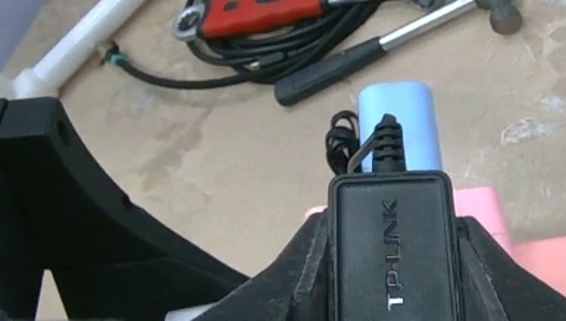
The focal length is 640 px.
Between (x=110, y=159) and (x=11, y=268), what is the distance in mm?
343

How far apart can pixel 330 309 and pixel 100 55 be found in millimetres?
511

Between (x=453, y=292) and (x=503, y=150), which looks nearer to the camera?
(x=453, y=292)

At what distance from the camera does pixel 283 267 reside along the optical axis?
4.40 inches

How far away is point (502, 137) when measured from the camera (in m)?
0.327

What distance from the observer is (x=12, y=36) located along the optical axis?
2.289 feet

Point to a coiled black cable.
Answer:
(359,18)

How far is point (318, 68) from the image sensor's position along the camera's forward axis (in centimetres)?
41.0

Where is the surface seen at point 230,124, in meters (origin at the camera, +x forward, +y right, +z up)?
(0.455, -0.034, 0.025)

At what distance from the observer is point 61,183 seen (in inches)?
7.34

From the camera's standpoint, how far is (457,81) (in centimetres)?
35.9

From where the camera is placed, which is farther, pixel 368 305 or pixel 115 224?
pixel 115 224

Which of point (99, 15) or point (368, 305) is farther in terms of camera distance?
point (99, 15)

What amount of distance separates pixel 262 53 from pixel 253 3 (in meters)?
0.039

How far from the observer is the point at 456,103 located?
35.3 centimetres

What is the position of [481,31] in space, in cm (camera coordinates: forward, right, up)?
(36.2, 11.7, 7.6)

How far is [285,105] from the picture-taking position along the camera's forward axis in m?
0.426

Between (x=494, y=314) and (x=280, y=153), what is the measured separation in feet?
1.096

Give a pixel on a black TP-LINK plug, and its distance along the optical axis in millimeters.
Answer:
(393, 255), 122 millimeters
